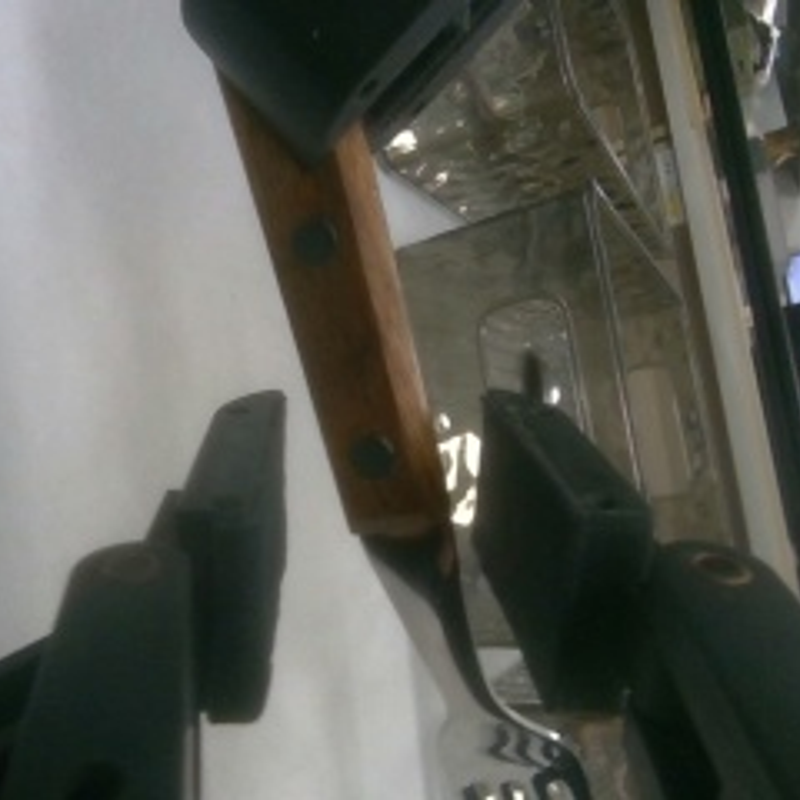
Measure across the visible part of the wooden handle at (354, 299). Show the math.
Actual size ≈ 1.3 cm
Opposite edges: (291, 318), (397, 287)
Size in the image = √((397 - 291)² + (318 - 287)²) = 110 px
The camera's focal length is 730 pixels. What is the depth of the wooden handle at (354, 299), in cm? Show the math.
Depth = focal length · actual size / size in the image = 730 · 1.3 / 110 = 8.6 cm
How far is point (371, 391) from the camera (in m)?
0.086
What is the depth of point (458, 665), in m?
0.093
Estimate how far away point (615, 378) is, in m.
0.225
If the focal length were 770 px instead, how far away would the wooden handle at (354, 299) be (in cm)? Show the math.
Depth = focal length · actual size / size in the image = 770 · 1.3 / 110 = 9.1 cm
